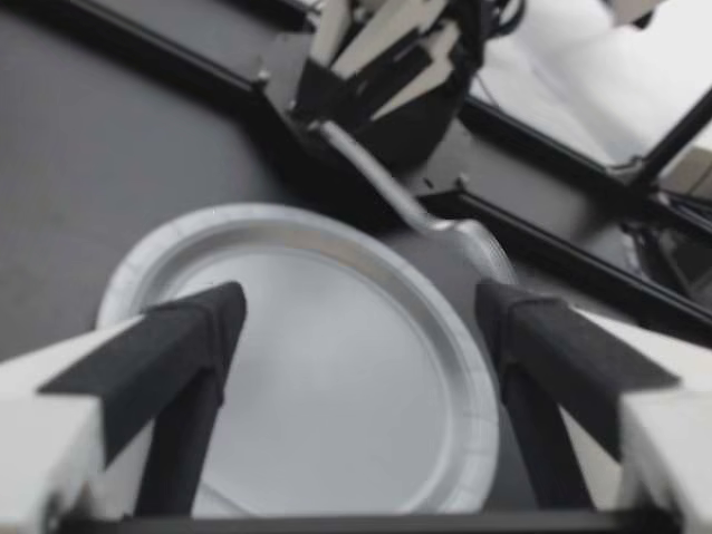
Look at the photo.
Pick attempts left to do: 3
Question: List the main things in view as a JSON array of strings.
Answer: ["gripper jaws", "round grey plate", "metal utensil", "dark tabletop", "black metal frame", "black and white robotic equipment"]

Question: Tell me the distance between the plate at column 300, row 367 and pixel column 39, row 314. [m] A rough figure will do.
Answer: about 0.15 m

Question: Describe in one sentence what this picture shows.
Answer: A robot gripper's open jaws are above a dark surface with a round grey plate and a shiny metal utensil on it, with another piece of robotic equipment in the background.

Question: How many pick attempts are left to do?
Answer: 3 attempts

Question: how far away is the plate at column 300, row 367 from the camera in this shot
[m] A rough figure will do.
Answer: about 0.44 m

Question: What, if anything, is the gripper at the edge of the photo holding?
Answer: Nothing, its jaws look empty

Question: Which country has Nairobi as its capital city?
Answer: Kenya

